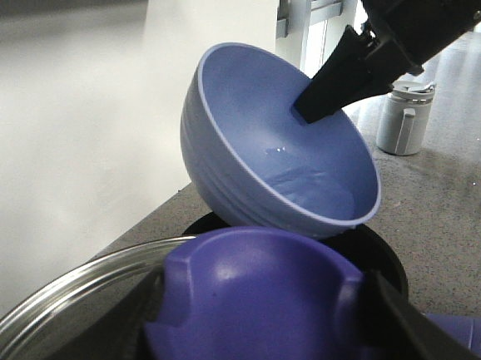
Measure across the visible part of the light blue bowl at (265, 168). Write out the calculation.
Physical size ≈ 12.1 cm
Edges: (193, 78), (347, 229)
Size in pixels = √((347 − 193)² + (229 − 78)²) = 216 px
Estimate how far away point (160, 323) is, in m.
0.099
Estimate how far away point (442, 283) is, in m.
0.498
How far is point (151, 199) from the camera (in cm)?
57.7
